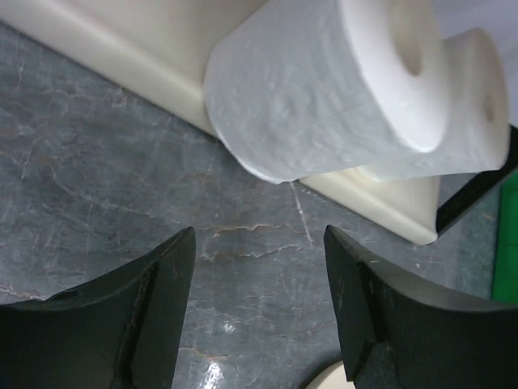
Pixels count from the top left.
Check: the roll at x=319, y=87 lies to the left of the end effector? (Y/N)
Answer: N
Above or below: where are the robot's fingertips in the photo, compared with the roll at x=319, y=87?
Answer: below
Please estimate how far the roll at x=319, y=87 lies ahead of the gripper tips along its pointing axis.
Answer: around 1.8 inches
